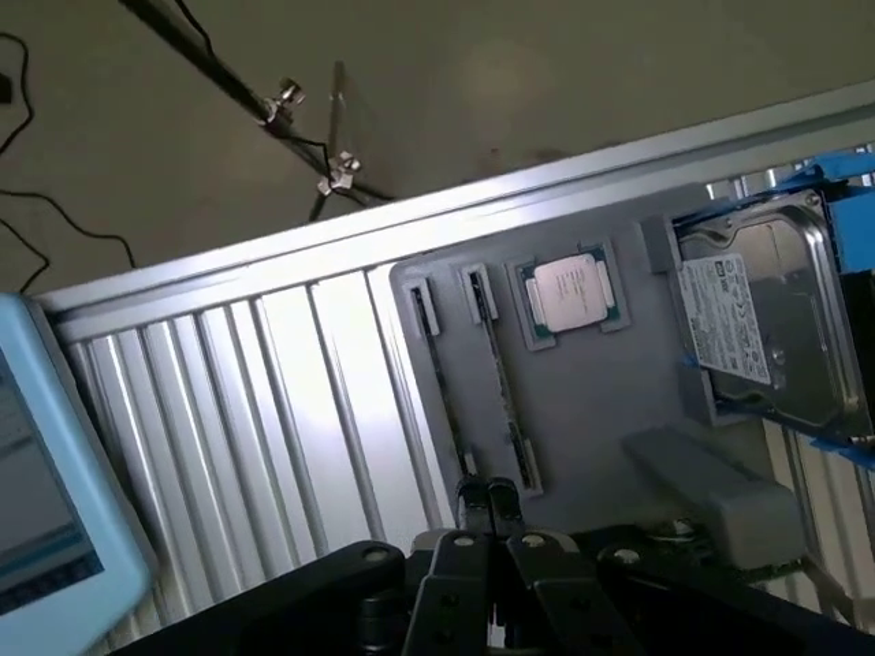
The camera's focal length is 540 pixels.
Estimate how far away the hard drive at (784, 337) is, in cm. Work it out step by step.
Physical size ≈ 9.9 cm
Edges: (761, 204), (801, 430)
Size in the image = √((801 - 761)² + (430 - 204)²) = 230 px
Depth = focal length · physical size / size in the image = 540 · 9.9 / 230 = 23.2 cm
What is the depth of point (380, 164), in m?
1.185
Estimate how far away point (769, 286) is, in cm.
22.4
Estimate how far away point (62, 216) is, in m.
1.244
